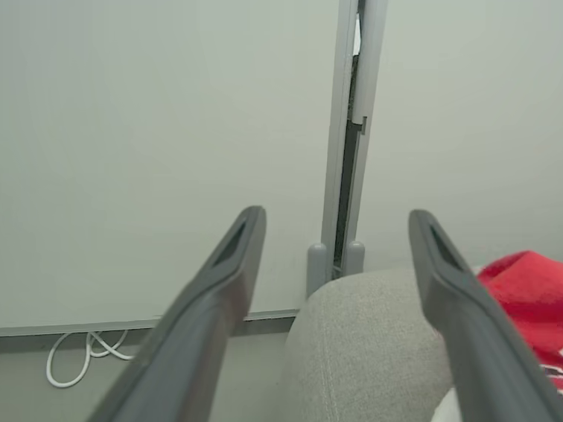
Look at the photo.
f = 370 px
The camera's distance to point 300,248 comes out to 0.751 metres.
Of point 35,408 and point 42,44, the one sitting further away is point 35,408.
Going straight from point 65,394 to point 488,127 covers 0.943 metres.
Point 542,111 lies at a distance from point 35,408 of about 1.098 metres.
Point 530,262 sits 0.207 metres from the camera.
In camera coordinates, point 542,111 has a depth of 0.649 metres.
